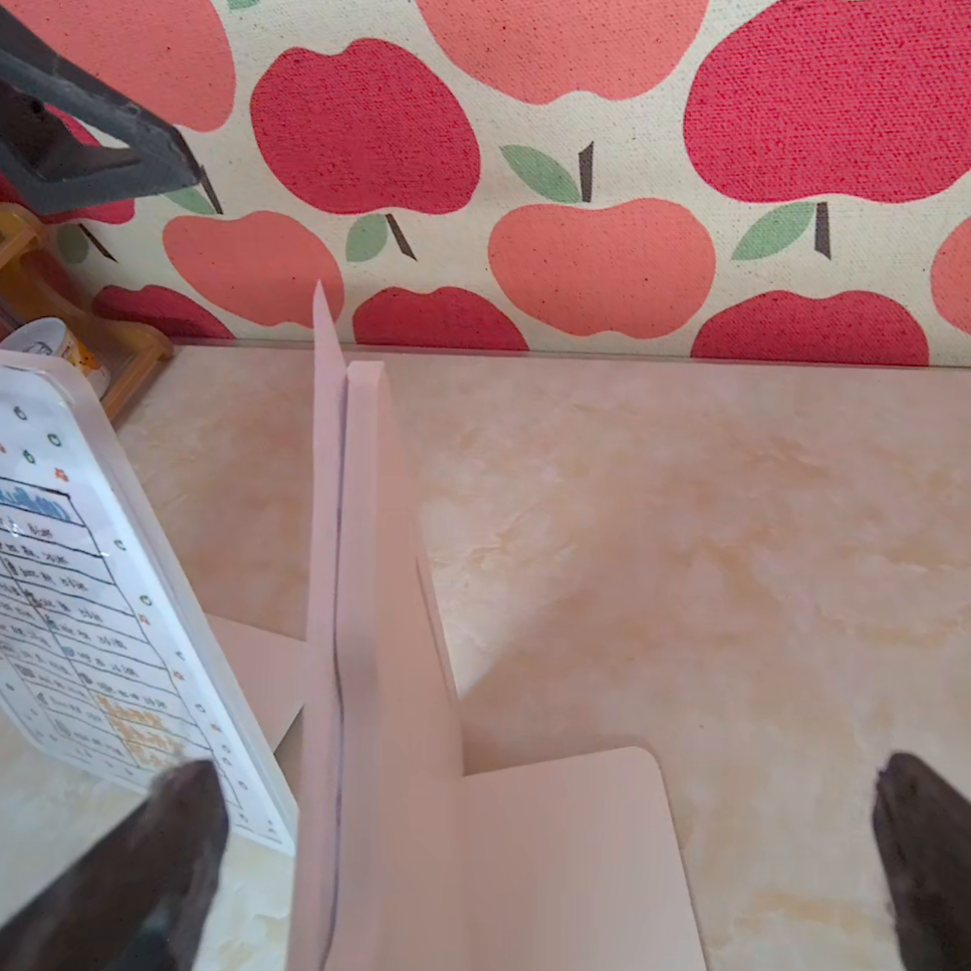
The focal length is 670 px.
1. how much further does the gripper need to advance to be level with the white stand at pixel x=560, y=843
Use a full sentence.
Projected onto the approach axis, the distance from the fingertips to the white stand at pixel x=560, y=843 comes to 6.8 inches.
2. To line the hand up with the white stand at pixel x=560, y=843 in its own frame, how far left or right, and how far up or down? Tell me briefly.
You'd move 0.3 inches to the right and 10.9 inches down.
